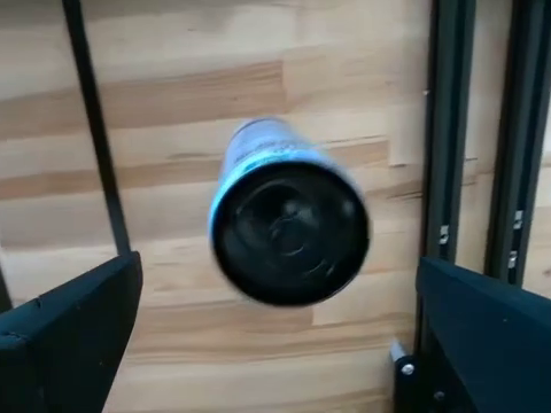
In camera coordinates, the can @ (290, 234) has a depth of 128 millimetres.
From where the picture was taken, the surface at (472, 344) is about 89 millimetres away.
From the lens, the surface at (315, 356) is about 337 millimetres away.
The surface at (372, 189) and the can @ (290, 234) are 178 millimetres apart.
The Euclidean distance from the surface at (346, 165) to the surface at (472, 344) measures 205 millimetres.
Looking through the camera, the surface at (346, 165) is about 284 millimetres away.
